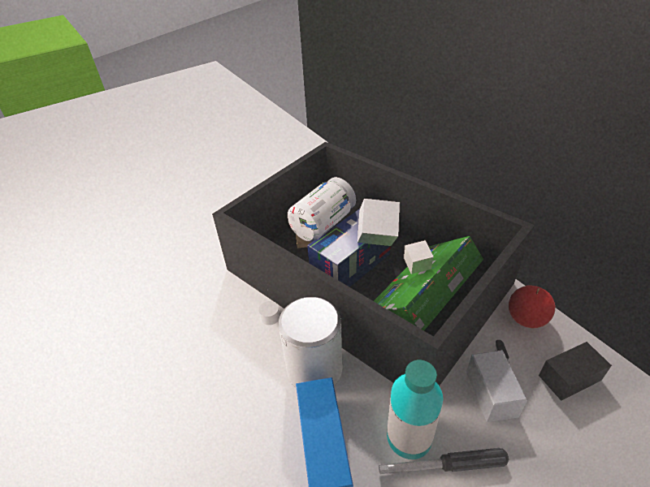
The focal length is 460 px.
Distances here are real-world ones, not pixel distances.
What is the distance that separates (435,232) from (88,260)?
0.594 meters

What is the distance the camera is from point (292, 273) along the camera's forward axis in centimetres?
61.6

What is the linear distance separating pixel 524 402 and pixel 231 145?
2.649ft

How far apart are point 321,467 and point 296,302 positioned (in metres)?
0.184

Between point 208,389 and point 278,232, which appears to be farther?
point 278,232

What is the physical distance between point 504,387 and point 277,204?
442mm

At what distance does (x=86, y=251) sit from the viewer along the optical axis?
812mm

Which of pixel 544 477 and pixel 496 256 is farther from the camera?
pixel 496 256

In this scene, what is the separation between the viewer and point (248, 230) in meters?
0.650

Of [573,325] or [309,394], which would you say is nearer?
[309,394]

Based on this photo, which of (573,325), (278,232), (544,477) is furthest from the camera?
(278,232)

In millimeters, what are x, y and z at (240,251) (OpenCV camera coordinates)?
(-126, 12, 686)

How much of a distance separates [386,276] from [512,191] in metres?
0.512

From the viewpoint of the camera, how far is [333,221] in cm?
70.4

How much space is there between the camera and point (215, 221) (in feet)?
2.258

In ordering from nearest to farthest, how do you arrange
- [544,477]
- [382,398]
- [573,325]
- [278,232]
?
[544,477], [382,398], [573,325], [278,232]

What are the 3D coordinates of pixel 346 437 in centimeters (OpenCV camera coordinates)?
(2.6, 23.1, 54.7)

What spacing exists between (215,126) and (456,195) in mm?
681

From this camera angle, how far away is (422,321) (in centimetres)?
58.2

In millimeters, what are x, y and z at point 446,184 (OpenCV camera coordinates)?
(334, -162, 1258)

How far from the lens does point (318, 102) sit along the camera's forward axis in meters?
1.667

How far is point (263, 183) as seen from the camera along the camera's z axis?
73.4 cm

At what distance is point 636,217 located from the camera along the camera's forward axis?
849 millimetres
